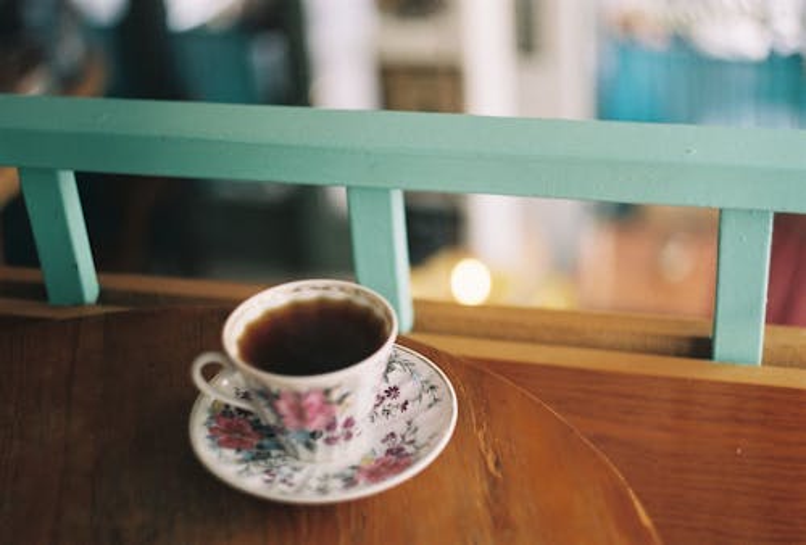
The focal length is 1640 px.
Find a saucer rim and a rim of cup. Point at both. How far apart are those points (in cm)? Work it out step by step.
Saucer rim: pixel (348, 494), depth: about 82.9 cm
Rim of cup: pixel (289, 286), depth: about 89.8 cm
Gap in the image plane: about 11.0 cm
Depth gap = 89.8 - 82.9 = 6.9 cm
Total distance = sqrt(gap in the image plane^2 + depth gap^2) = sqrt(11.0^2 + 6.9^2) = 13.0 cm
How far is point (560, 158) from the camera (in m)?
0.988
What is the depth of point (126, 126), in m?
1.076
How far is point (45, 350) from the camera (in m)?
0.985
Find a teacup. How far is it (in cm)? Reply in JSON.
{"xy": [307, 363], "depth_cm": 86.9}
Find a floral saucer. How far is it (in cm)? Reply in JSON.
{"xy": [381, 465], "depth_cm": 85.3}
